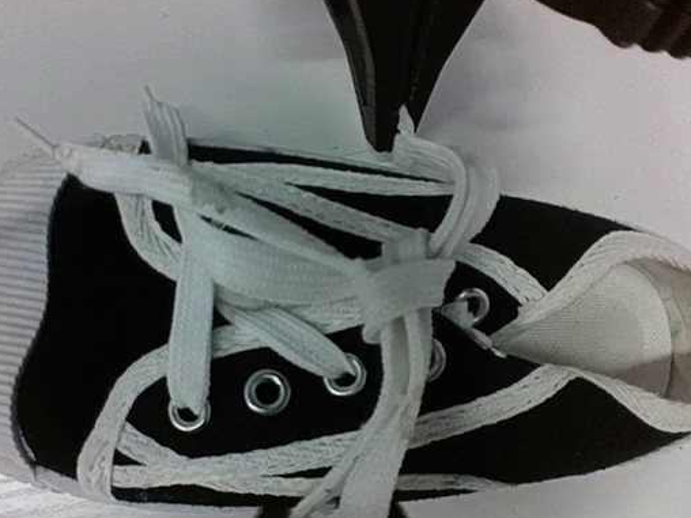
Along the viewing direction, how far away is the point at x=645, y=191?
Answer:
The point at x=645, y=191 is at a depth of 212 mm.
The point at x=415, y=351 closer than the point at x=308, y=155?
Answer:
Yes
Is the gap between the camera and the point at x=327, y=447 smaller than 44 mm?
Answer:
No
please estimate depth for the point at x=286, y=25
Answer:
The distance between the lens and the point at x=286, y=25 is 169 mm.
